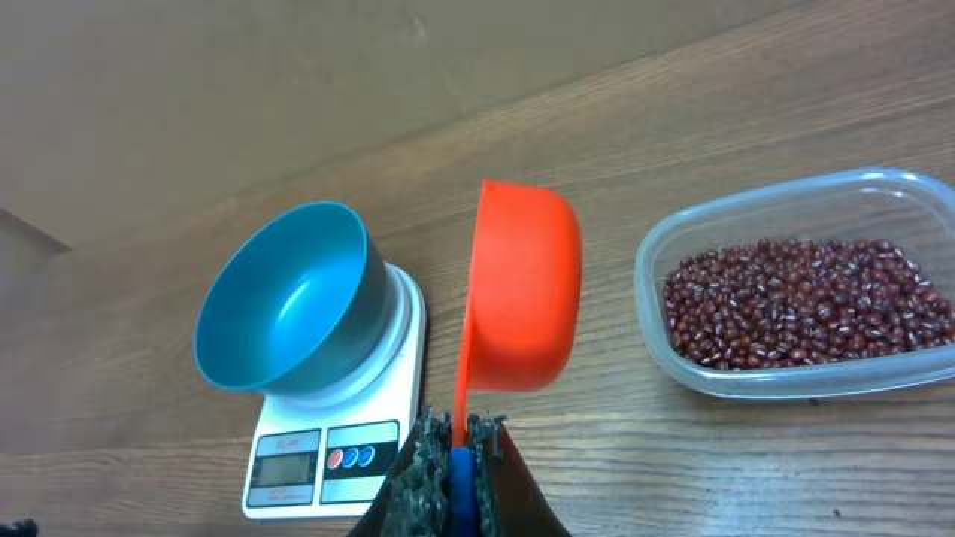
### After a vertical flip (top swapped with bottom), which half of the image would the part of the scale at <333, 431> be in, right or left?
left

### On which side should I place a label so it sits over the scale at <333, 431>, left or right?
left

